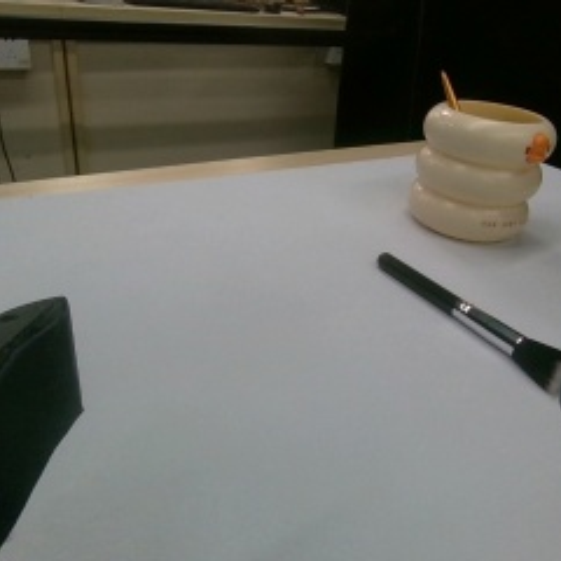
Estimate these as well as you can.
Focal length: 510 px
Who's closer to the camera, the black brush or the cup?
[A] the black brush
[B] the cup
A
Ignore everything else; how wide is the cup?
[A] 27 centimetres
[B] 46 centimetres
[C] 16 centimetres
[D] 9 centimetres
D
